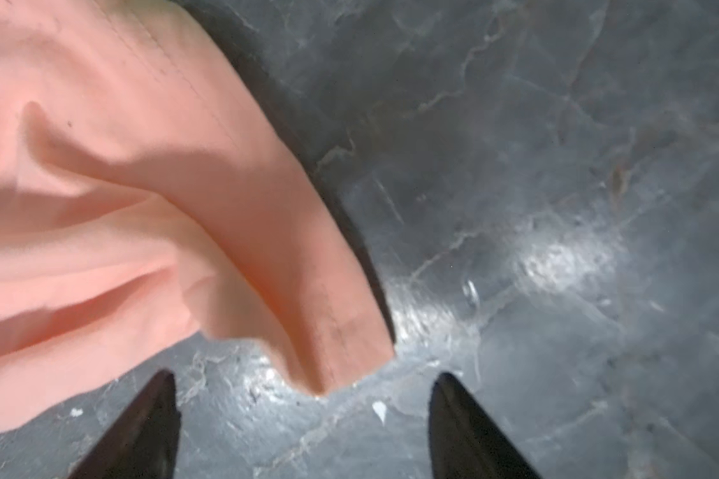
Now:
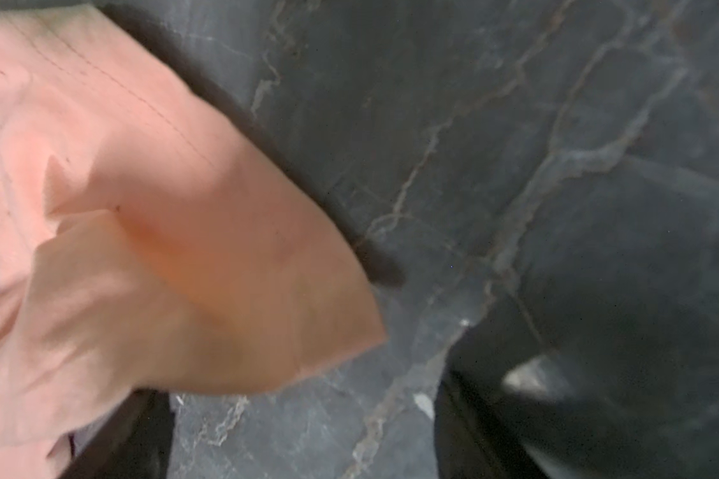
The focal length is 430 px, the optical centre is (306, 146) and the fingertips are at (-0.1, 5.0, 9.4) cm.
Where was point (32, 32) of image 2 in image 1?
[108, 4]
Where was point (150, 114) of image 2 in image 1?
[216, 131]
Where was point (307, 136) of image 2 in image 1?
[362, 202]
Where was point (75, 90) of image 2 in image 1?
[136, 77]
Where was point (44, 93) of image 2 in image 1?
[74, 52]
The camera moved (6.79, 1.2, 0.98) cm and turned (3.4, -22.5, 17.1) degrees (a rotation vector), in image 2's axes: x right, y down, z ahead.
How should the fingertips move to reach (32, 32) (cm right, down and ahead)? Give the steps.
Same point in image 1: (108, 4)
Lens distortion: small
With the camera's turn undone = (108, 4) rotated by (-3.4, 22.5, -17.1) degrees = (264, 78)
Parallax in x = 264 - 32 = 232 px
Pixels from centre = 264 - 306 = -42 px
Depth = (focal length · move right - pixels from centre · move ahead) / parallax = (430 · 6.79 - (-42) · 0.98) / 232 = (2919.7 - (-41.16)) / 232 = 2960.86 / 232 = 12.8 cm
Right of the camera ≈ -8.1 cm
Down from the camera ≈ -3.2 cm
From the fingertips = (right, down, depth) - fingertips = (-8.1, -3.2, 12.8) - (-0.1, 5.0, 9.4) = (-8.0, -8.2, 3.4) cm
Would closing now pinch that exact spot? no
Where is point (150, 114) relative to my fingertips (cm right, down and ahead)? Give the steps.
Same point in image 1: (216, 131)
Lens distortion: small
With the camera's turn undone = (216, 131) rotated by (-3.4, 22.5, -17.1) degrees = (388, 158)
Parallax in x = 388 - 150 = 238 px
Pixels from centre = 388 - 306 = 82 px
Depth = (focal length · move right - pixels from centre · move ahead) / parallax = (430 · 6.79 - 82 · 0.98) / 238 = (2919.7 - 80.36) / 238 = 2839.34 / 238 = 11.9 cm
Right of the camera = (x - centre x) · depth / focal length = (150 - 306) · 11.9 / 430 = -4.3 cm
Down from the camera = (y - centre y) · depth / focal length = (114 - 146) · 11.9 / 430 = -0.9 cm
From the fingertips = (right, down, depth) - fingertips = (-4.3, -0.9, 11.9) - (-0.1, 5.0, 9.4) = (-4.2, -5.9, 2.5) cm
Would closing now pinch that exact spot? no
